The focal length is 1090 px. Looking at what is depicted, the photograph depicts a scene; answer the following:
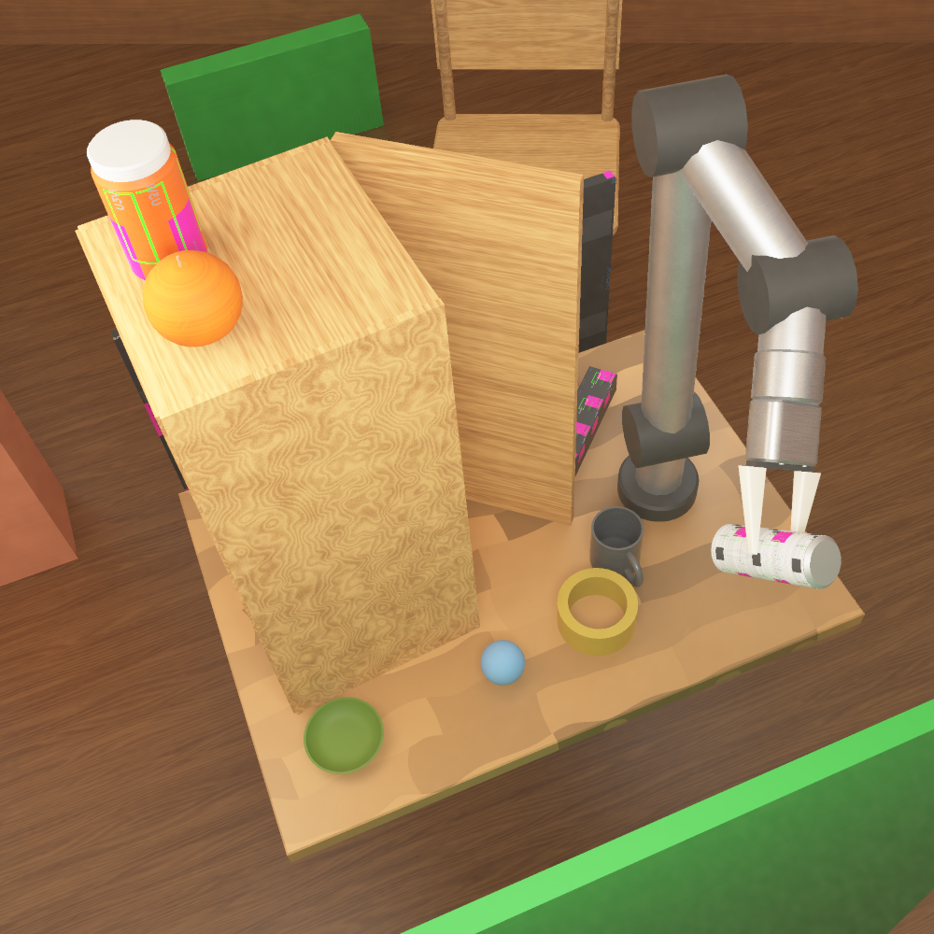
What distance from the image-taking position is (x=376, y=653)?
136.7 centimetres

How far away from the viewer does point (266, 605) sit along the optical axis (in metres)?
1.18

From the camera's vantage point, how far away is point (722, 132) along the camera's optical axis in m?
1.07

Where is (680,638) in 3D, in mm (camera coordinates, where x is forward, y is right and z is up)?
(1419, 277, -223)

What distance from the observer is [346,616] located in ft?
4.16

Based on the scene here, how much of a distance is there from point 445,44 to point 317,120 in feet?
2.96

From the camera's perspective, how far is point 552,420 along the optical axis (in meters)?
1.35

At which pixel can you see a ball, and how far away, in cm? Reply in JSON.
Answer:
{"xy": [502, 662], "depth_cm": 135.5}

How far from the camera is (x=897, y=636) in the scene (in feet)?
7.48

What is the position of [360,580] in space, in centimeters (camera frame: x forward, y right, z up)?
(122.5, -12.0, -12.7)

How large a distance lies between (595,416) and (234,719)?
1.12m

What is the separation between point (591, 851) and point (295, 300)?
52.5 centimetres

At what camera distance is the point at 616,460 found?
159.2 centimetres

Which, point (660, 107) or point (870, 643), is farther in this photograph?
point (870, 643)

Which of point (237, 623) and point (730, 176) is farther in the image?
point (237, 623)

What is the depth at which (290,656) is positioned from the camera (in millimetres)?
1275

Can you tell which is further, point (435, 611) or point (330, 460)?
point (435, 611)

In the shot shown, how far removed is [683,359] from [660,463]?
190 mm

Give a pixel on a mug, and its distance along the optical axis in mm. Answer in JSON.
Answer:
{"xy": [617, 534], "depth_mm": 1504}
